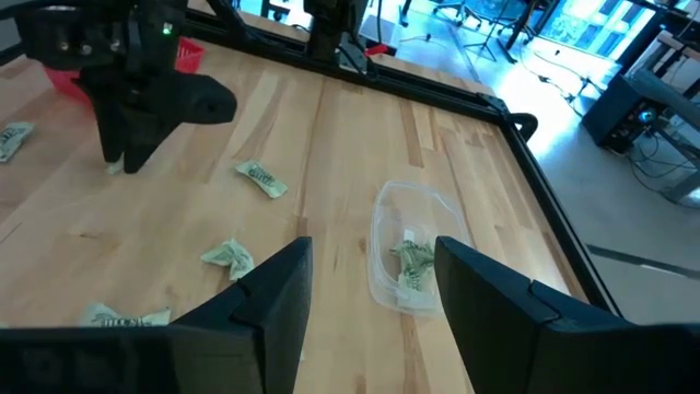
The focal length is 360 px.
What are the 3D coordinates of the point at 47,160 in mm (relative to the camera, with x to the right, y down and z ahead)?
(-286, -34, 337)

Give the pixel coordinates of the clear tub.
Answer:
[407,257]

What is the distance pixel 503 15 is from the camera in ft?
14.65

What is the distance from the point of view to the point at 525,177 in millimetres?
573

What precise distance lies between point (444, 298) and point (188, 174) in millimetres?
341

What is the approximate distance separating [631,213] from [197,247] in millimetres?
2928

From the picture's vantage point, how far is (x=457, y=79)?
771 mm

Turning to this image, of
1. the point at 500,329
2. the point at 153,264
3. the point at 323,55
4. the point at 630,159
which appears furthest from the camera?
the point at 630,159

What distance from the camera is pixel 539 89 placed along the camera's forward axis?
3.64 metres

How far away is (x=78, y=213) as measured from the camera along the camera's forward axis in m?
0.31

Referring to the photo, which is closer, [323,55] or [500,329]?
[500,329]

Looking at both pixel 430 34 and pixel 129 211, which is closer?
pixel 129 211

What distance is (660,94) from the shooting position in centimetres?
284.2

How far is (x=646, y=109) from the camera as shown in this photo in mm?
2874

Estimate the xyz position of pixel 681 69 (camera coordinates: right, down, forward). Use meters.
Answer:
(2.915, -1.098, 3.081)

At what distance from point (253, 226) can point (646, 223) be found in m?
2.90

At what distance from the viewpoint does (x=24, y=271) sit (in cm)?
26.2

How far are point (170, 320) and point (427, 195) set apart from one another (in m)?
0.32
